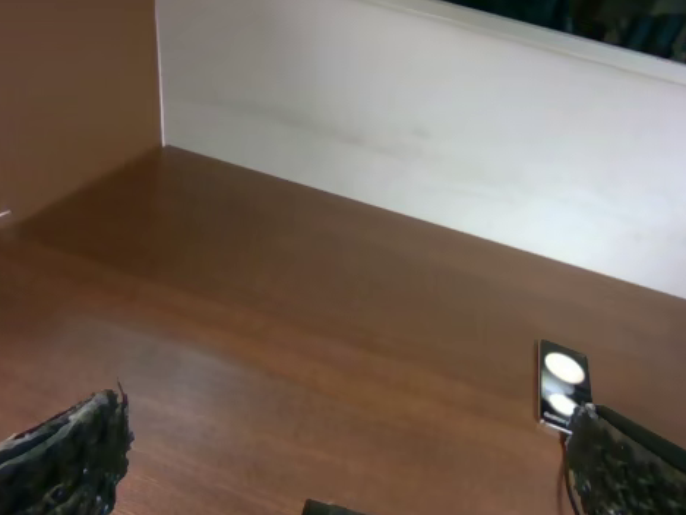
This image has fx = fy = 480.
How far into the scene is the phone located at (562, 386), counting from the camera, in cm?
62.0 cm
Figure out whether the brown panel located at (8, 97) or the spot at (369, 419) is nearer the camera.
the spot at (369, 419)
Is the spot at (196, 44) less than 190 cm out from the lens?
yes
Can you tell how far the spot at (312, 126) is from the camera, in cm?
91.7 cm
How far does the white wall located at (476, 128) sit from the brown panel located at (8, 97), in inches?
27.9 in
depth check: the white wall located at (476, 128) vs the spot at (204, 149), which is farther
the spot at (204, 149)
